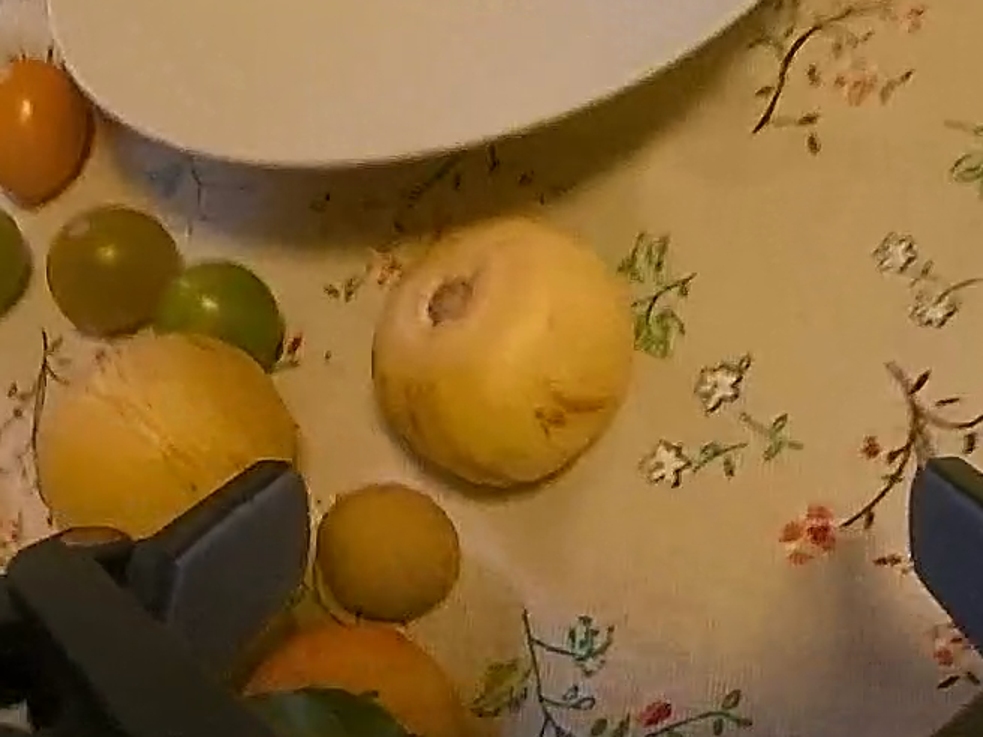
The yellow fruit located at x=505, y=346 less wide than 3.8 inches?
1: No
2: Yes
2: Yes
Please report the distance between the lens and the yellow fruit located at x=505, y=346.
1: 7.4 inches
2: 12.3 inches
1: 7.4 inches
